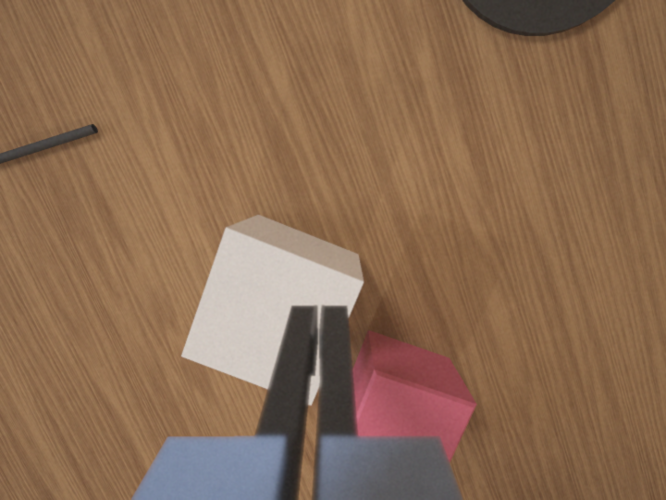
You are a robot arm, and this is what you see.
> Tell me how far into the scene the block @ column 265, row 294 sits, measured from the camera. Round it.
14 centimeters
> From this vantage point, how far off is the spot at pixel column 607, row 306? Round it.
19 centimeters
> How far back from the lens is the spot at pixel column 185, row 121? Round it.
18 centimeters
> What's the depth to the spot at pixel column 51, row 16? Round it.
18 centimeters
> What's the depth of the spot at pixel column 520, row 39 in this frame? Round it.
17 centimeters
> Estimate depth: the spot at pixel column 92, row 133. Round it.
18 centimeters
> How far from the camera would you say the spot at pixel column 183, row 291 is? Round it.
20 centimeters
